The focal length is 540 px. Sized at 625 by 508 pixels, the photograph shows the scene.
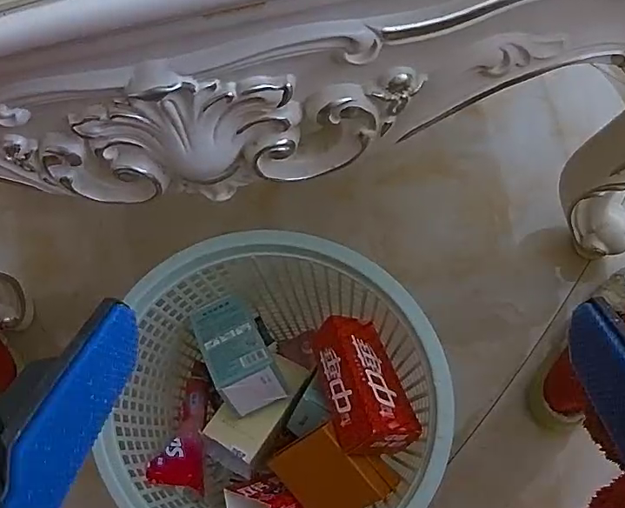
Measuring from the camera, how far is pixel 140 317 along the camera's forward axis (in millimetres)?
376

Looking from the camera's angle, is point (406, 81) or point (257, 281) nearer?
point (406, 81)

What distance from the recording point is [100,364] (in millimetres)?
98

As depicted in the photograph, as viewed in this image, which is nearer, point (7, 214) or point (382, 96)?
point (382, 96)

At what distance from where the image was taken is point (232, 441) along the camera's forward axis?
38.2 centimetres

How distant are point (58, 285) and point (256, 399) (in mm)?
376

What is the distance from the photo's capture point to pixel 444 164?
62.5cm

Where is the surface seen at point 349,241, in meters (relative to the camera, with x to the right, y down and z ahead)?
(0.041, -0.014, 0.606)

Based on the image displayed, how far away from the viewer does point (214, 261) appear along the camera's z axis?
15.02 inches

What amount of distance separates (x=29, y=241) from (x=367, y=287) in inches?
20.13

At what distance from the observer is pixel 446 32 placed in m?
0.238

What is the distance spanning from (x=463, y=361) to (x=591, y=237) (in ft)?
0.622

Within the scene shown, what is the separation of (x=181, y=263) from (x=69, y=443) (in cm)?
29.7

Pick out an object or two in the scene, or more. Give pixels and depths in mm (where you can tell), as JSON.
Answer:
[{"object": "pale mesh basket", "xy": [425, 389]}, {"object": "red carton", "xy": [366, 384], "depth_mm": 352}, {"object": "teal-and-white box", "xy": [229, 349], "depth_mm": 387}, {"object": "orange box", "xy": [335, 476], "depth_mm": 348}]

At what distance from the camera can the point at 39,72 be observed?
0.705 ft

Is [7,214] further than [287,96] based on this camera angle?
Yes

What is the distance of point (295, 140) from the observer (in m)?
0.297

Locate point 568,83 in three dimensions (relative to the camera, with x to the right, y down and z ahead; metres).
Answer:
(0.352, -0.225, 0.643)
